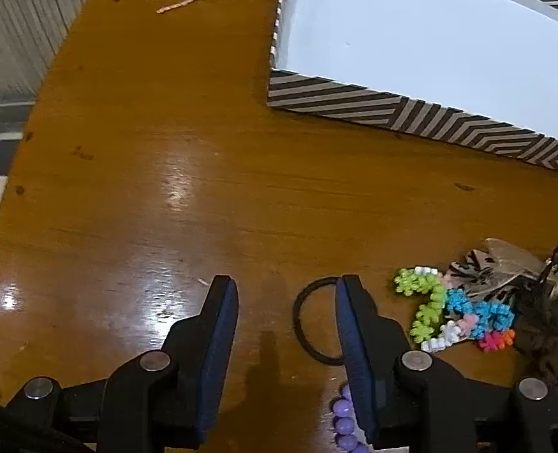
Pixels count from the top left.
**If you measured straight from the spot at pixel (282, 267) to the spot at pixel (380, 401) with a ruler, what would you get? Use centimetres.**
approx. 13.5 centimetres

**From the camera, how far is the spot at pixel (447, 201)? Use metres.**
approx. 0.229 metres

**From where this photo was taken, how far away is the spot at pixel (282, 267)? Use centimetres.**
approx. 20.7 centimetres

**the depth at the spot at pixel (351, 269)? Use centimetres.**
approx. 20.9 centimetres

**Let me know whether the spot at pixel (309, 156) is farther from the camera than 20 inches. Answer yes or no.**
no

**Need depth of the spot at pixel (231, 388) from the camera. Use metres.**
approx. 0.182 metres

